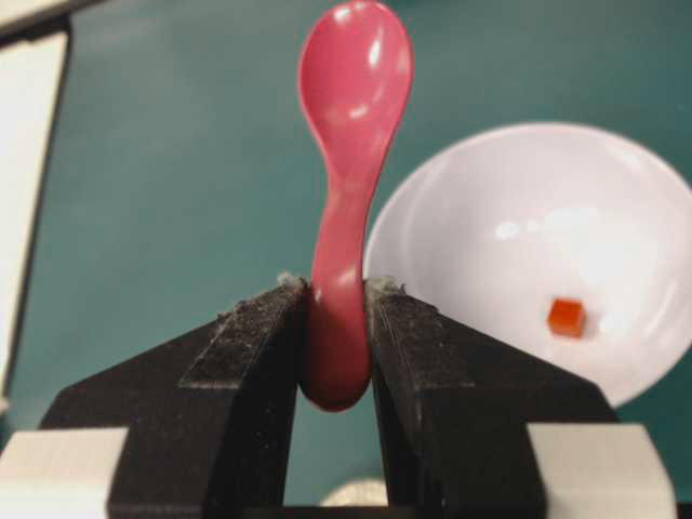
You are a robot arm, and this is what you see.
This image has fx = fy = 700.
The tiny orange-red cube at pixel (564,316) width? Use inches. 0.7 in.
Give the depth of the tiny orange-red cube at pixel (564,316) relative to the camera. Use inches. 13.6 in.
